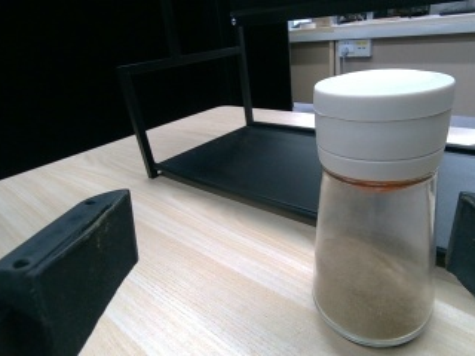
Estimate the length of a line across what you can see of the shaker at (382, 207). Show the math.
Physical size ≈ 5.1 cm
Opposite edges: (318, 207), (434, 207)
Size in pixels = 434 - 318 = 116 px
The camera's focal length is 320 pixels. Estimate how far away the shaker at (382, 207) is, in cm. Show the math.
Depth = focal length · physical size / size in pixels = 320 · 5.1 / 116 = 14.1 cm
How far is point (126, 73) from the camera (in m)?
0.33
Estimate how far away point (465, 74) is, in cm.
138.4
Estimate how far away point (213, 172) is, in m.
0.36
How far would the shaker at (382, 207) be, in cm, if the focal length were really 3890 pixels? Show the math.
Depth = focal length · physical size / size in pixels = 3890 · 5.1 / 116 = 171.0 cm
